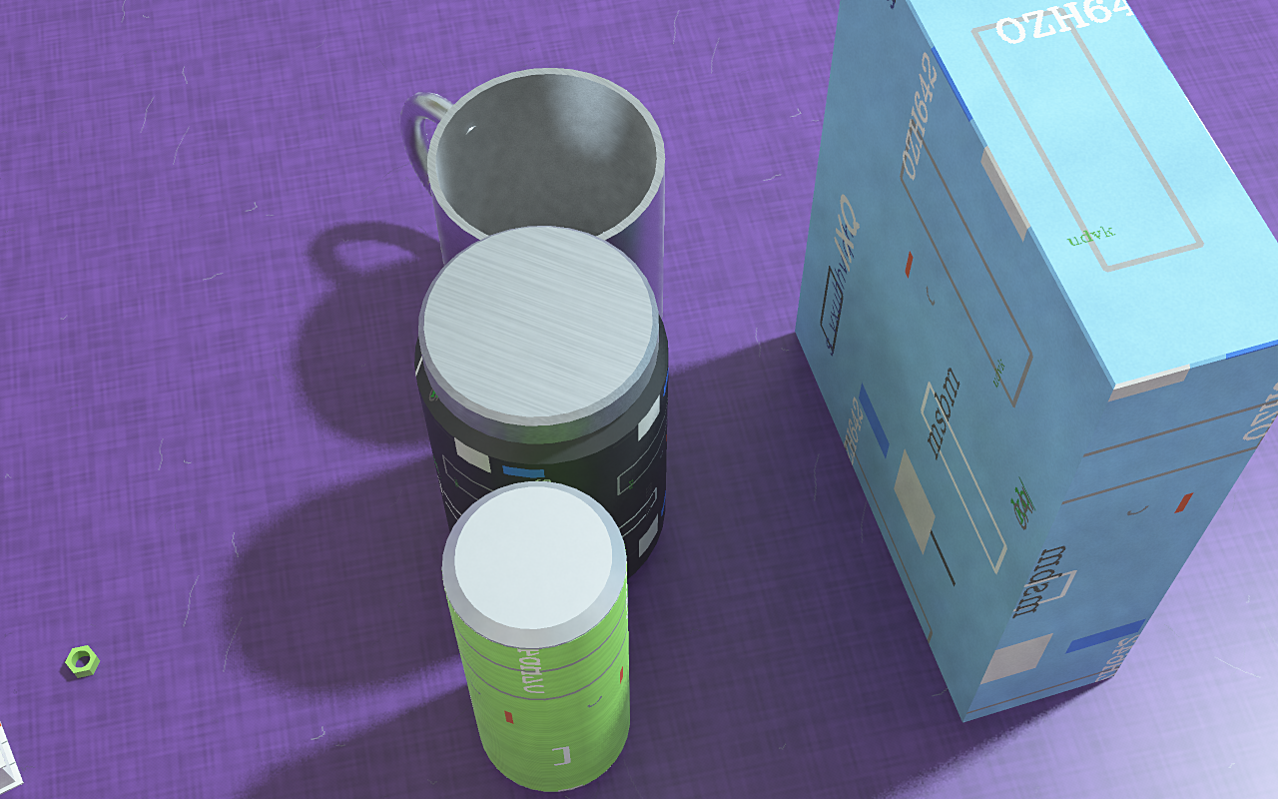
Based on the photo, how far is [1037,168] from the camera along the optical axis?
17.24 inches

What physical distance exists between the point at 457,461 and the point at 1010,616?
0.591 feet

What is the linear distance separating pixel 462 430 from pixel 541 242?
67mm

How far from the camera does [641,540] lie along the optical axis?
0.604 metres

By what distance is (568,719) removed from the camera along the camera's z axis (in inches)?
20.62

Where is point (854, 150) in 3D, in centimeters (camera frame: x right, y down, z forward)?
(7.0, -8.1, 54.8)

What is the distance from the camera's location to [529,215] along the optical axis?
69.6cm

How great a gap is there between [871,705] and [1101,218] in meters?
0.233

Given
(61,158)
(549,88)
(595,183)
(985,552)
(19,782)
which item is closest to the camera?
(985,552)

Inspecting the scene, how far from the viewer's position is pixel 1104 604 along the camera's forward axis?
53.5cm

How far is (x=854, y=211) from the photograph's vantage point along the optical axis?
1.853 feet

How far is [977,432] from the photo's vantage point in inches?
19.82

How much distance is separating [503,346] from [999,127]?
16.7 centimetres

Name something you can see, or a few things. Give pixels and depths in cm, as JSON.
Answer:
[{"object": "nut", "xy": [79, 654], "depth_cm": 60.9}]

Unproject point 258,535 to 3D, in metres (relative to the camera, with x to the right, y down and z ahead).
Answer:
(-0.143, 0.051, 0.636)

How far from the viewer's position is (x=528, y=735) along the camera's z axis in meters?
0.534

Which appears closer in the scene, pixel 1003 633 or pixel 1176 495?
pixel 1176 495

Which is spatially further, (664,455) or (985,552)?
(664,455)
